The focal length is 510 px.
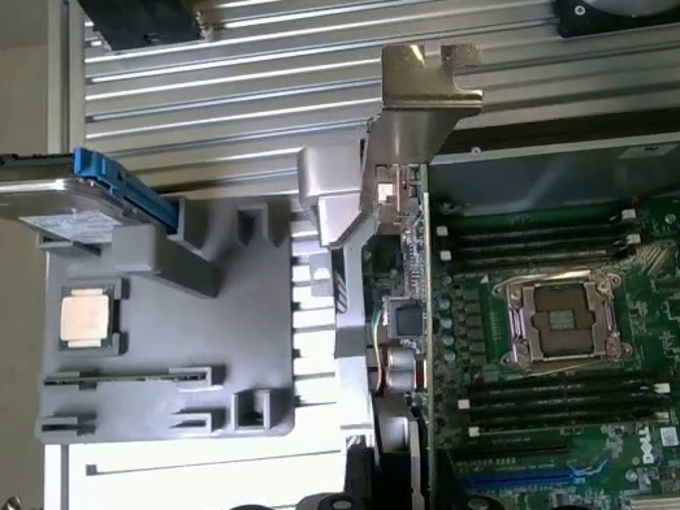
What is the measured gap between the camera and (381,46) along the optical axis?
488 millimetres

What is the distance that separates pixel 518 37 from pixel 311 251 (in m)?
0.280

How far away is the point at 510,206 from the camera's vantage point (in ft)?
1.341

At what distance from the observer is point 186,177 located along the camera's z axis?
0.481 meters

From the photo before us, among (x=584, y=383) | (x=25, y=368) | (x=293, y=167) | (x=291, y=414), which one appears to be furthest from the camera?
(x=25, y=368)

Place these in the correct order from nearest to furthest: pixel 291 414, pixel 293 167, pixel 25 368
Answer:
pixel 291 414, pixel 293 167, pixel 25 368

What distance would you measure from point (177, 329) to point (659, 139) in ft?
1.247

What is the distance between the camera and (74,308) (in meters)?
0.442

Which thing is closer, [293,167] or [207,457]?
[207,457]

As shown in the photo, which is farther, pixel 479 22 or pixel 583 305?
pixel 479 22

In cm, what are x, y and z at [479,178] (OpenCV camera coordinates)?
(9.1, -5.0, 33.4)

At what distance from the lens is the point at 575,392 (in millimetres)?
382

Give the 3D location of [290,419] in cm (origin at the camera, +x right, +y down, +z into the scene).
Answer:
(-4.1, 13.7, 42.2)

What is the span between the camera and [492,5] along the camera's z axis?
0.489 meters

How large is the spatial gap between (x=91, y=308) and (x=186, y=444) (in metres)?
0.141

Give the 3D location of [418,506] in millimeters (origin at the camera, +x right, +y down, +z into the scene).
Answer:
(19, 62, 123)

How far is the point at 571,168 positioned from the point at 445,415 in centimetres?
20.5

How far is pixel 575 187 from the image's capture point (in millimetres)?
371

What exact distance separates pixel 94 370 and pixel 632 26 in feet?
1.877

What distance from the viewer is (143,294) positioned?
1.490 ft

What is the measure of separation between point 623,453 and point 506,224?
19.8cm

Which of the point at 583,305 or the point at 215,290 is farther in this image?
the point at 215,290

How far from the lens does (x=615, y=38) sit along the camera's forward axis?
0.469 m
